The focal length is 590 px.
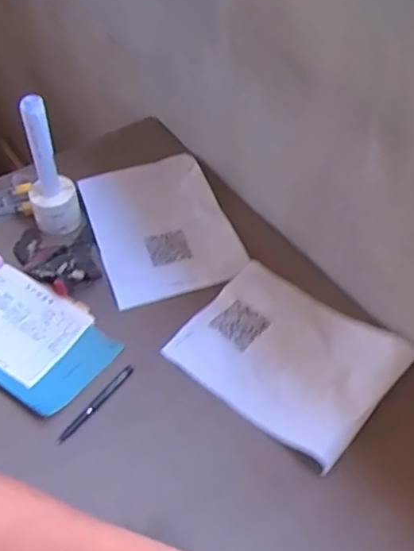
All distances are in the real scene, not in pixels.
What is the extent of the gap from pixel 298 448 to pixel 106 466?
228 mm

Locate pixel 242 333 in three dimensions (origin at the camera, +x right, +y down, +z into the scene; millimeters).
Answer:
(49, 79, 801)

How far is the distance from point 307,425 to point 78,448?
0.277 meters

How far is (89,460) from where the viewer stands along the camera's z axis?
27.32 inches

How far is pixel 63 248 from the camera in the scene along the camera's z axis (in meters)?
0.864

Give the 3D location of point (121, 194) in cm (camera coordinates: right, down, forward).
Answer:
(-13.9, -13.2, 94.8)

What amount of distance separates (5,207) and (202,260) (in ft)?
1.088

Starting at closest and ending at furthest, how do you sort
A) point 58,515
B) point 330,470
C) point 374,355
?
point 58,515 < point 330,470 < point 374,355

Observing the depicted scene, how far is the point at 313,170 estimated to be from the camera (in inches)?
31.11

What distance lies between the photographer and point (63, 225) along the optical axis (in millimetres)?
896

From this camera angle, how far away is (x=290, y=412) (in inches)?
28.34

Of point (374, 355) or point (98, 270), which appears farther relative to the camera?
point (98, 270)

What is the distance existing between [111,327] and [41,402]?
5.48 inches

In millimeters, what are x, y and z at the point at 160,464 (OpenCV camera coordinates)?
(-55, 228, 700)

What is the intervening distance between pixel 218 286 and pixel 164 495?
30.1 centimetres

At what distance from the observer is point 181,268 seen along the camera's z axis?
874 mm

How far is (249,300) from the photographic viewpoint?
2.739 feet

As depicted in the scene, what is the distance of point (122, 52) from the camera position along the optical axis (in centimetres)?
119.3

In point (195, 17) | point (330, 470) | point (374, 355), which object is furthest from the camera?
point (195, 17)

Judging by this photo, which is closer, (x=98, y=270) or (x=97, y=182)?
(x=98, y=270)

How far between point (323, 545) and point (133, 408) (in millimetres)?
283

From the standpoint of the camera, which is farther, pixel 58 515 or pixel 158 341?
pixel 158 341

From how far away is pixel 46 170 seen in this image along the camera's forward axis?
84.6cm
